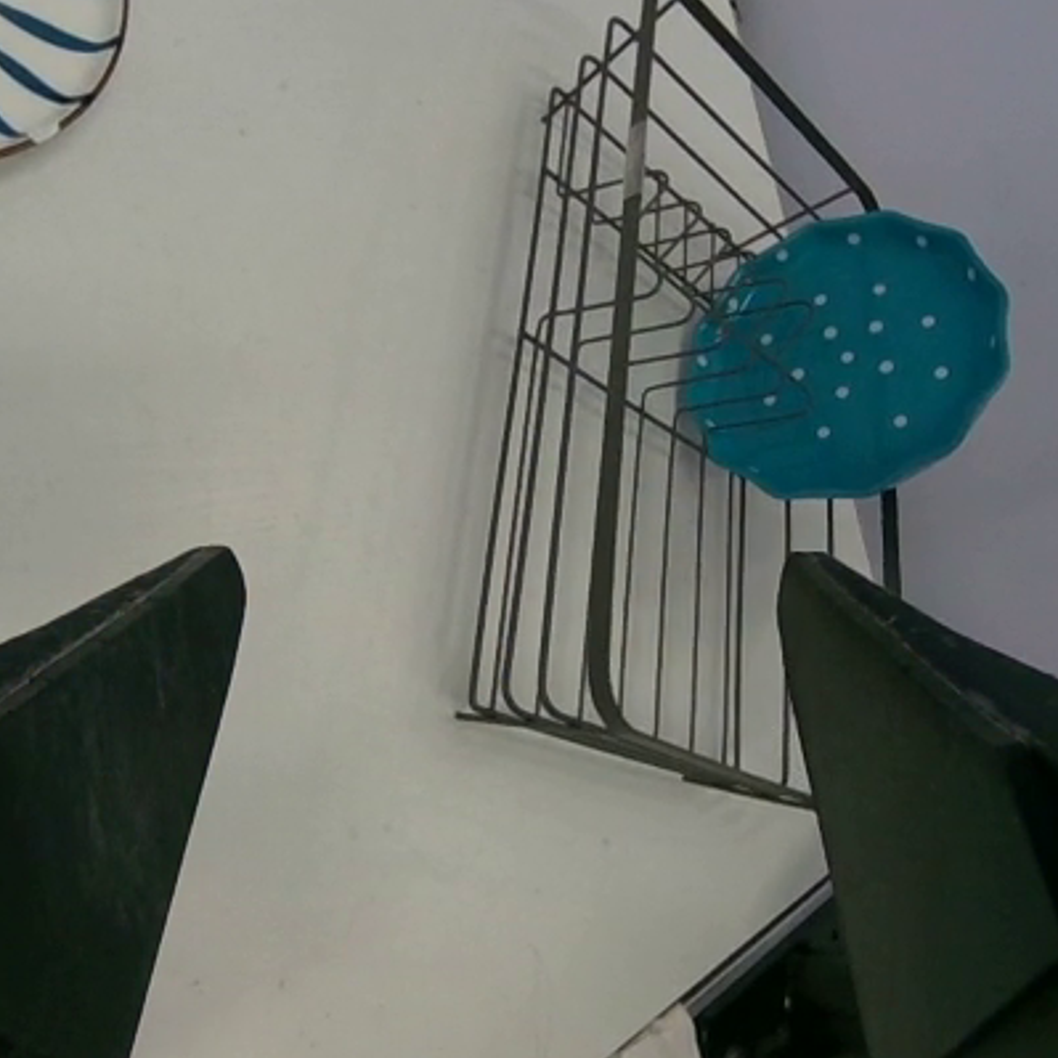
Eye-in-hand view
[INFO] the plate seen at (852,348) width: 7.5 inches.
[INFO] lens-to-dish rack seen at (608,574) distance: 16.5 inches.
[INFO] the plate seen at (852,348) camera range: 24.6 inches.
